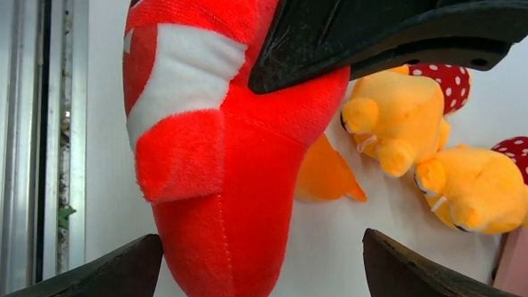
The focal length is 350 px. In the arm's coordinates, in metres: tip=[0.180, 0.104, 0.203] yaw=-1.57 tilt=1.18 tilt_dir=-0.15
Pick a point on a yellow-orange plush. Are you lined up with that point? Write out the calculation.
Yellow-orange plush: pixel (476, 189)
Spot straight below the gripper: (261, 241)
Error right in the image ≈ 0.252 m
Error up in the image ≈ 0.076 m
Image right, in the arm's axes = (cos(yaw), sin(yaw)) = (cos(-1.57), sin(-1.57)) = (0.001, -1.000)
Image up, in the arm's axes = (-sin(yaw), cos(yaw)) = (1.000, 0.001)
Move = error right × image right + error up × image up = 0.252 × (0.001, -1.000) + 0.076 × (1.000, 0.001) = (0.076, -0.252) m
Goal = tip + move = (0.180, 0.104) + (0.076, -0.252) = (0.256, -0.148) m
Length of the move = √(0.076² + (-0.252)²) = 0.263 m
Lined up (within 0.02 m)? 0.263 ≥ 0.02, so no
